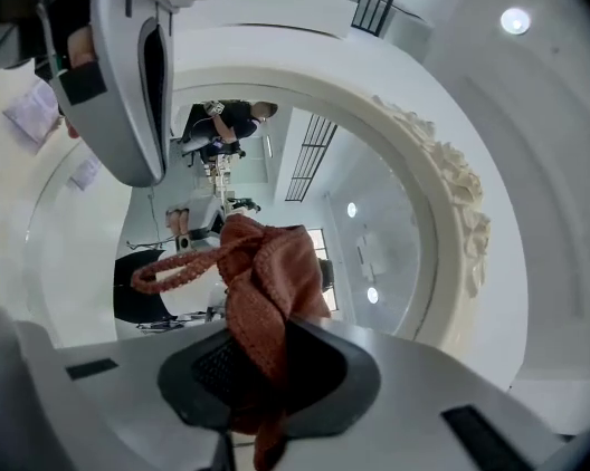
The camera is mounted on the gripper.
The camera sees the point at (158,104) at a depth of 0.065 m.
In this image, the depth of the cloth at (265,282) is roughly 0.093 m.
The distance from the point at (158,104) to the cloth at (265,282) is 0.127 m.
